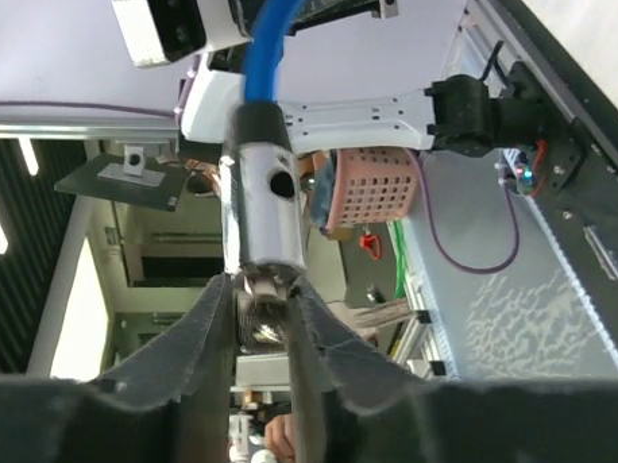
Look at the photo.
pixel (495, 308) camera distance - 0.788 meters.
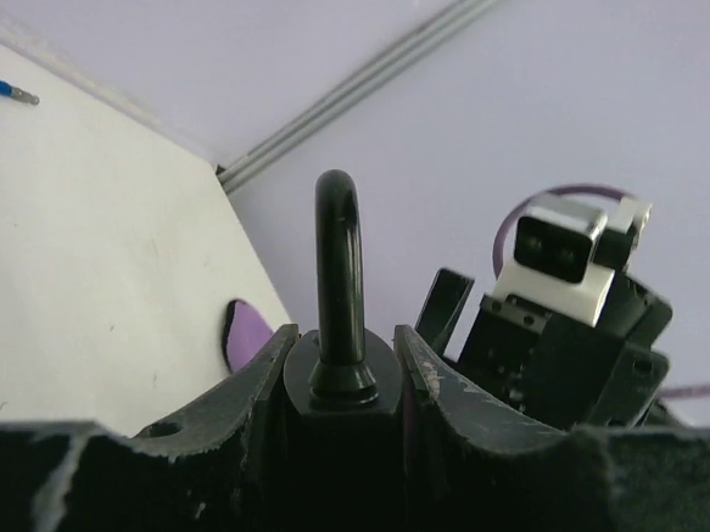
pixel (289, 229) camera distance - 0.874 meters.
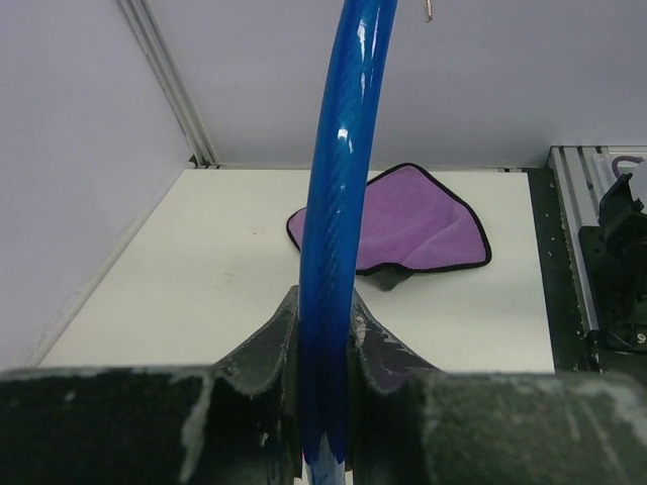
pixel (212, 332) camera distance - 0.569 meters.
